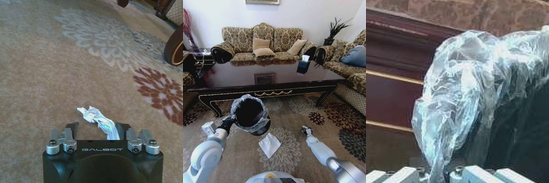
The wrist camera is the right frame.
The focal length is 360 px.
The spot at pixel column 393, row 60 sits 560 millimetres from the camera.
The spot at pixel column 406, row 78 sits 577 millimetres from the camera.
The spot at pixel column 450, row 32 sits 527 millimetres from the camera.
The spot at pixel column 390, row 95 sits 584 millimetres from the camera.
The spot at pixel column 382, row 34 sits 516 millimetres from the camera.
